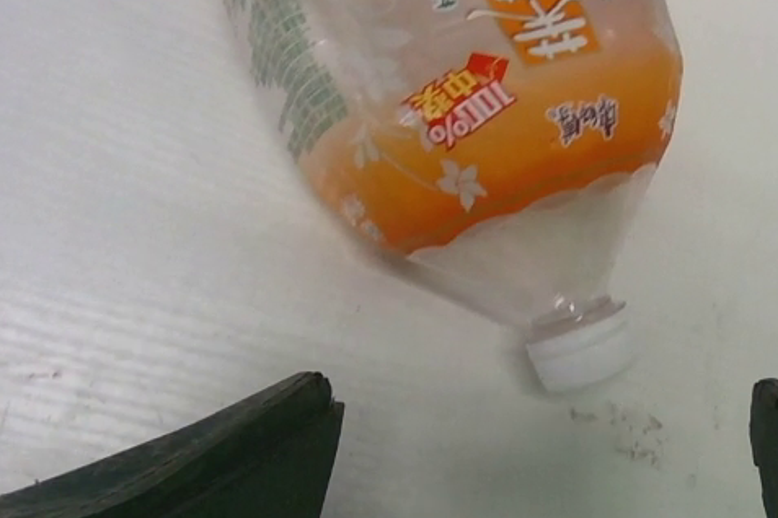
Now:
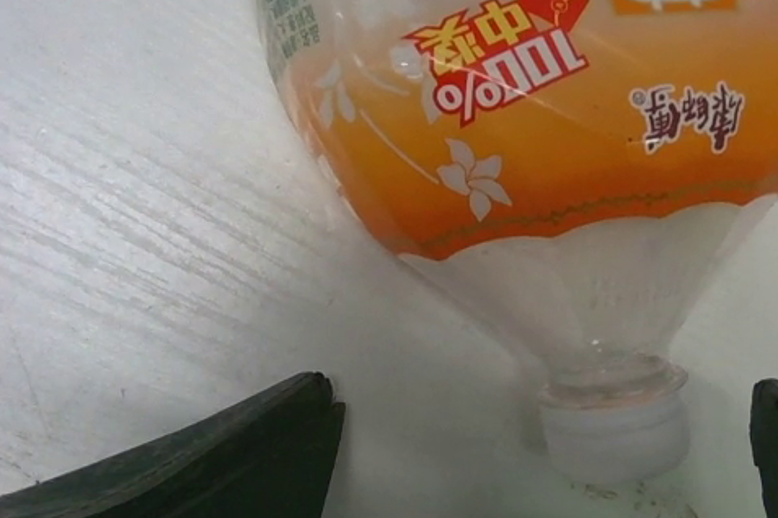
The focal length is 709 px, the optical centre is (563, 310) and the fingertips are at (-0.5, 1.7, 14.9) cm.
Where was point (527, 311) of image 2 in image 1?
[508, 269]
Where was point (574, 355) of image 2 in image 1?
[544, 305]
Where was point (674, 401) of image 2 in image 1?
[619, 319]
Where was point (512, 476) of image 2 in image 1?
[510, 415]
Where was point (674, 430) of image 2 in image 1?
[623, 341]
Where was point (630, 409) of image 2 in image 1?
[588, 328]
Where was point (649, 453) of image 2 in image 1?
[611, 360]
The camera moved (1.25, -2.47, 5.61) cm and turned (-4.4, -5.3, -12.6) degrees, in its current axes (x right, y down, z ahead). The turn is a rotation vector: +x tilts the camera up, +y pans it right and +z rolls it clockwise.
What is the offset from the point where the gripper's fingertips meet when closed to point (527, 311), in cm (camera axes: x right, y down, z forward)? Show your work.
Match in image 1: (508, 269)
Lens distortion: small
Without the rotation = (508, 269) rotated by (4.4, 5.3, 12.6) degrees = (589, 211)
Parallax in y = 211 - 311 = -100 px
Pixels from centre = 211 - 310 = -99 px
Depth = (focal length · move down - pixels from centre · move ahead) / parallax = (709 · (-2.47) - (-99) · 5.61) / (-100) = (-1751.23 - (-555.39)) / (-100) = -1195.84 / (-100) = 12.0 cm
Right of the camera = (x - centre x) · depth / focal length = (527 - 563) · 12.0 / 709 = -0.6 cm
Down from the camera = (y - centre y) · depth / focal length = (311 - 310) · 12.0 / 709 = 0.0 cm
Offset = (right, down, depth) - fingertips = (-0.6, 0.0, 12.0) - (-0.5, 1.7, 14.9) = (-0.1, -1.7, -2.9) cm
Between the fingers? no
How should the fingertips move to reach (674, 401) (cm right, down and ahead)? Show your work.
Match in image 1: (619, 319)
Lens distortion: small
Without the rotation = (619, 319) rotated by (4.4, 5.3, 12.6) degrees = (688, 284)
Parallax in y = 284 - 401 = -117 px
Pixels from centre = 284 - 310 = -26 px
Depth = (focal length · move down - pixels from centre · move ahead) / parallax = (709 · (-2.47) - (-26) · 5.61) / (-117) = (-1751.23 - (-145.86)) / (-117) = -1605.37 / (-117) = 13.7 cm
Right of the camera = (x - centre x) · depth / focal length = (674 - 563) · 13.7 / 709 = 2.1 cm
Down from the camera = (y - centre y) · depth / focal length = (401 - 310) · 13.7 / 709 = 1.8 cm
Offset = (right, down, depth) - fingertips = (2.1, 1.8, 13.7) - (-0.5, 1.7, 14.9) = (2.6, 0.1, -1.2) cm
Between the fingers? maybe
